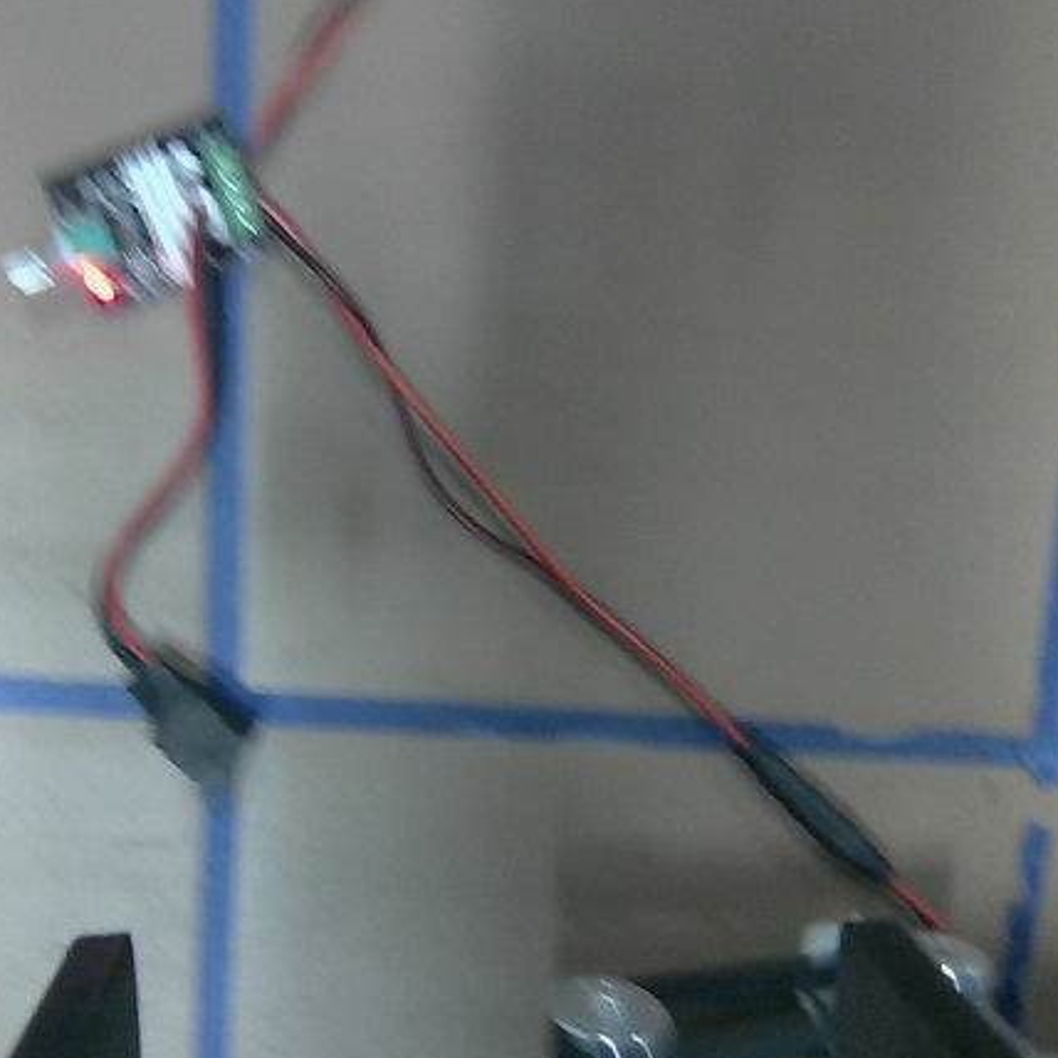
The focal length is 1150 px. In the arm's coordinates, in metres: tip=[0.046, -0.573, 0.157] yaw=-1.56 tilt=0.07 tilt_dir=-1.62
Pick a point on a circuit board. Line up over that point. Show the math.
Circuit board: pixel (144, 218)
Spot straight below the gripper: (394, 681)
Error right in the picture: about -0.063 m
Error up in the picture: about 0.127 m
Picture right, in the arm's axes = (cos(yaw), sin(yaw)) = (cos(-1.56), sin(-1.56)) = (0.011, -1.000)
Picture up, in the arm's axes = (-sin(yaw), cos(yaw)) = (1.000, 0.011)
Move = error right * picture right + error up * picture up = -0.063 * (0.011, -1.000) + 0.127 * (1.000, 0.011) = (0.126, 0.064) m
New position = tip + move = (0.046, -0.573) + (0.126, 0.064) = (0.172, -0.509) m
Length of the move = sqrt(0.126^2 + 0.064^2) = 0.141 m
Lined up before moving (within 0.02 m)? 0.141 >= 0.02, so no
